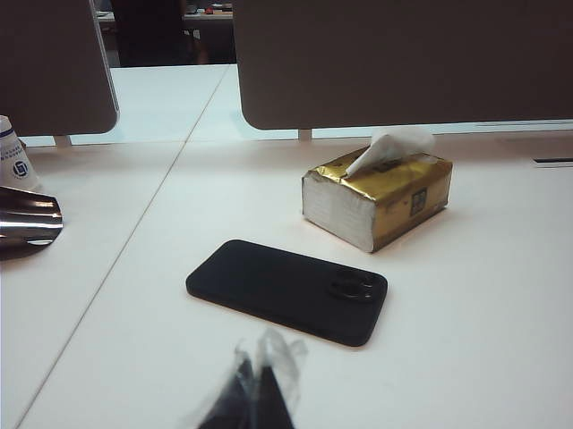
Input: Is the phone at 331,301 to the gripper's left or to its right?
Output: right
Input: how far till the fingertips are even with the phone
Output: around 18.4 cm
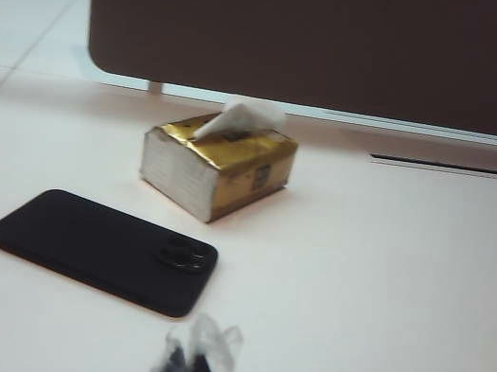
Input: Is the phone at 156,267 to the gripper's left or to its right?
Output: left
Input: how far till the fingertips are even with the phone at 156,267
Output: around 18.8 cm
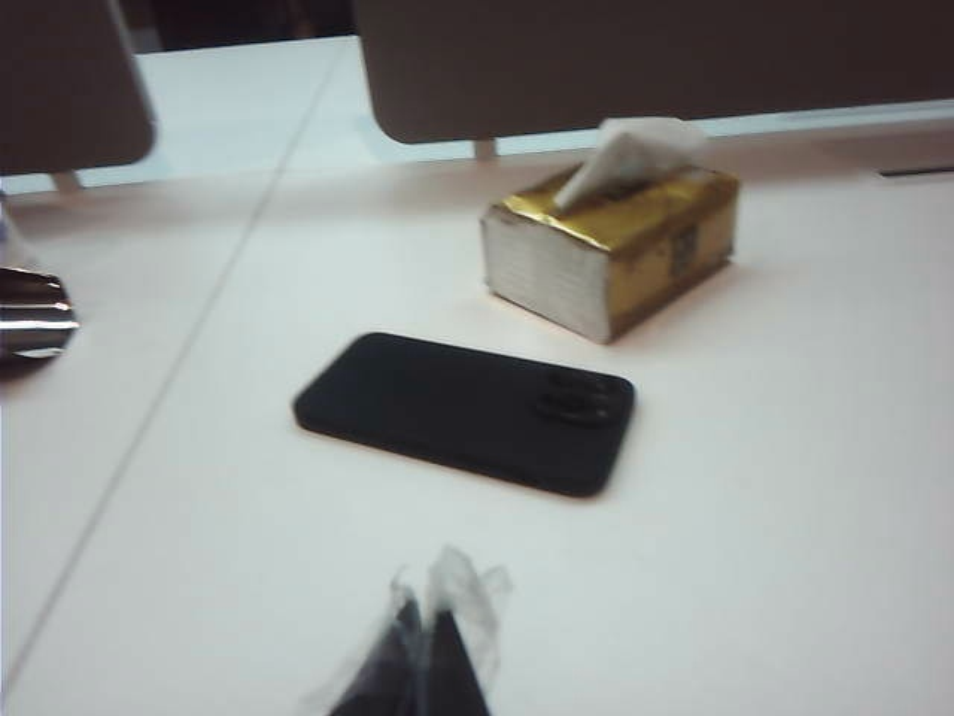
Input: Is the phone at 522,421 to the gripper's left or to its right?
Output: right
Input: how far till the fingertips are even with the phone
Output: around 19.9 cm
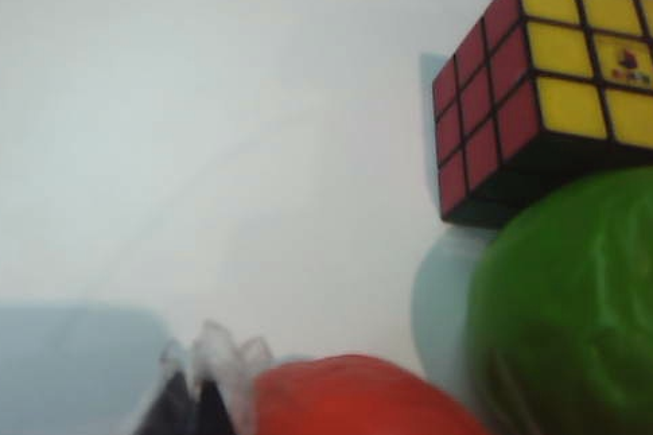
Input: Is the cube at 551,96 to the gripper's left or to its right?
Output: right
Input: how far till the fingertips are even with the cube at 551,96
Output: around 8.0 cm
